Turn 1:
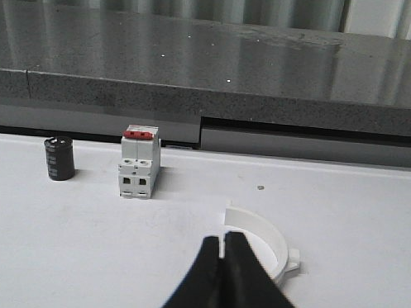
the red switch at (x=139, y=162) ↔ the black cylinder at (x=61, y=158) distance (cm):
9.3
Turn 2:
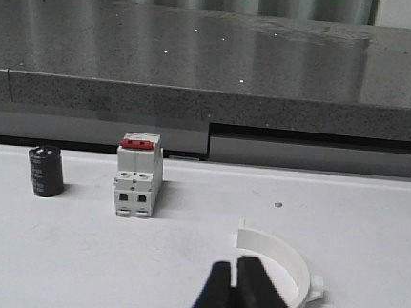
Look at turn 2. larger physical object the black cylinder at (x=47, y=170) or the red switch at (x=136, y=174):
red switch
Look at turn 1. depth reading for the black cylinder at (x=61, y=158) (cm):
47.1
